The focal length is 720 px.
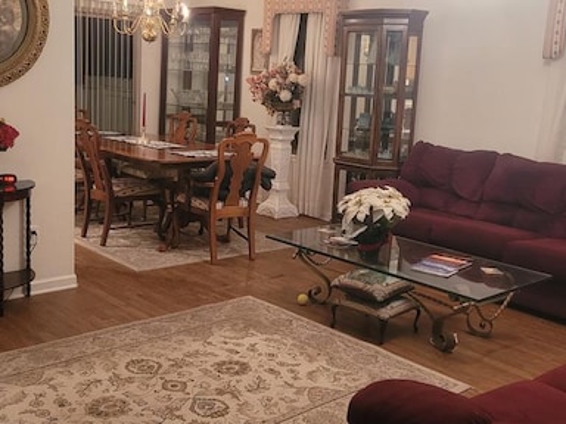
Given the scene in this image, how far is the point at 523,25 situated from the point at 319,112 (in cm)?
217

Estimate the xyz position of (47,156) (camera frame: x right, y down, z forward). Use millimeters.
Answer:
(-1404, -330, 4222)

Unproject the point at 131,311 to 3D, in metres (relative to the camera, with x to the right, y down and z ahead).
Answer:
(-0.88, 0.58, 4.13)

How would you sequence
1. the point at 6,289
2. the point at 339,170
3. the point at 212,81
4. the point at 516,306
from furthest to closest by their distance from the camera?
the point at 212,81
the point at 339,170
the point at 516,306
the point at 6,289

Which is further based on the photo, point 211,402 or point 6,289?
point 6,289

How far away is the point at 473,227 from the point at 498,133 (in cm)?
117

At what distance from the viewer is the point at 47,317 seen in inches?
156

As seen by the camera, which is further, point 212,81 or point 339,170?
point 212,81

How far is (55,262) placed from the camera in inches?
174

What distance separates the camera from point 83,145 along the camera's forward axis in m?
5.51

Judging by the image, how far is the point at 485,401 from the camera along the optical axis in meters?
2.29

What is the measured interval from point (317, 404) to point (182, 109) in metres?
5.67

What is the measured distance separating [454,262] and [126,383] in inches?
74.0

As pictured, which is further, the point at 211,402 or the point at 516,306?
the point at 516,306

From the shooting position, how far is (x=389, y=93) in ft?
20.0

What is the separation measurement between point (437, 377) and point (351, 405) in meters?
1.60

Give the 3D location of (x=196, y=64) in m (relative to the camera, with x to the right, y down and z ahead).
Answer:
(-0.96, -1.65, 7.98)

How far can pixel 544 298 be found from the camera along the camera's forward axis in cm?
444

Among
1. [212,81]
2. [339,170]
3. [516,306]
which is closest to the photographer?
[516,306]

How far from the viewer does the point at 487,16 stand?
5650 mm

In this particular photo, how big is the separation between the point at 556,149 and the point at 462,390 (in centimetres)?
258

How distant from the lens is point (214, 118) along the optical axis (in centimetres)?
784

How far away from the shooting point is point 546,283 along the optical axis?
175 inches
